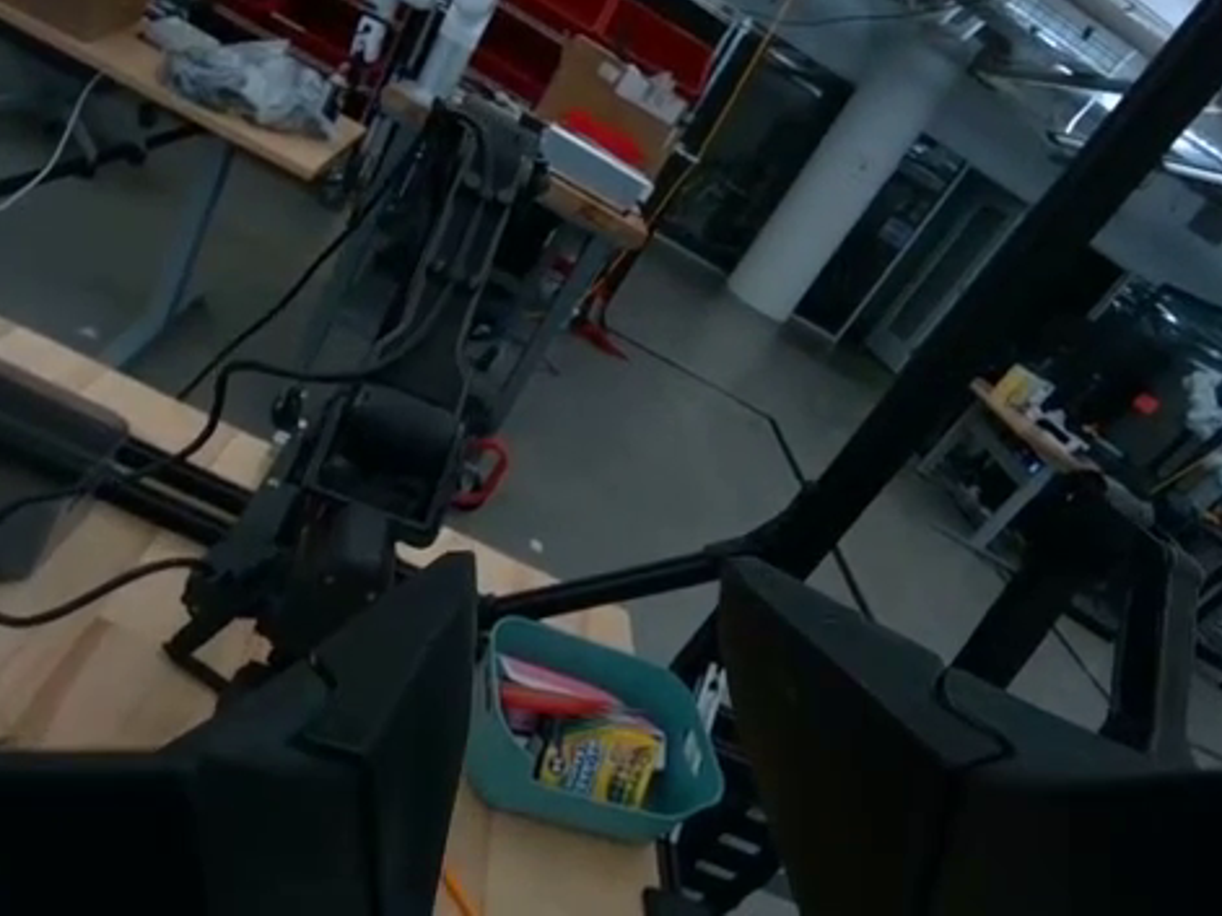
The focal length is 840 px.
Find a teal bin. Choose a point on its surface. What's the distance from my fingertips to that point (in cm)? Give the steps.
Where the fingertips would meet: at (612, 603), depth ≈ 11.0 cm
Teal bin: at (688, 787), depth ≈ 69.3 cm
Ahead = object depth − fingertip depth = 69.3 − 11.0 = 58.3 cm
Right of the fingertips ≈ 11.7 cm
Down from the fingertips ≈ 25.4 cm
Distance = √(ahead² + right² + down²) = √(58.3² + 11.7² + 25.4²) = 64.7 cm
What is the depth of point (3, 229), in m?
2.61
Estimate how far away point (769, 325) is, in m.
6.22
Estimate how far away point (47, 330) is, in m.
2.31
